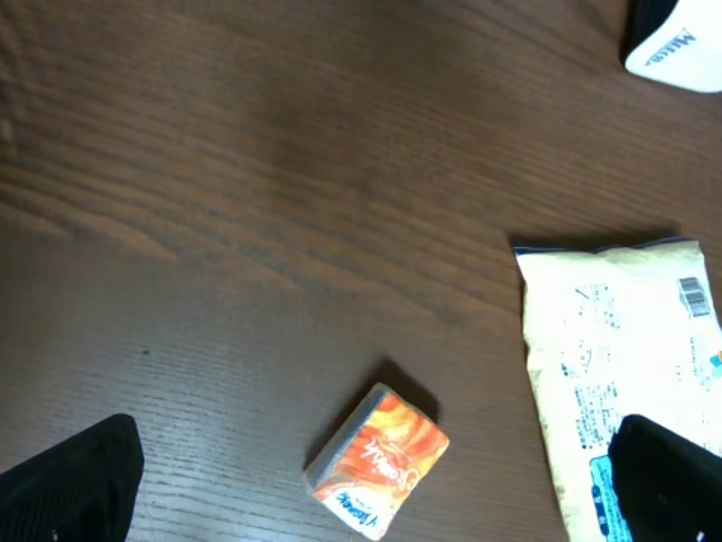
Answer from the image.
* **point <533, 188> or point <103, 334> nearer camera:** point <103, 334>
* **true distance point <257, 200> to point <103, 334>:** 0.12m
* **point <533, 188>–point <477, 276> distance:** 0.07m
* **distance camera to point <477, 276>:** 0.32m
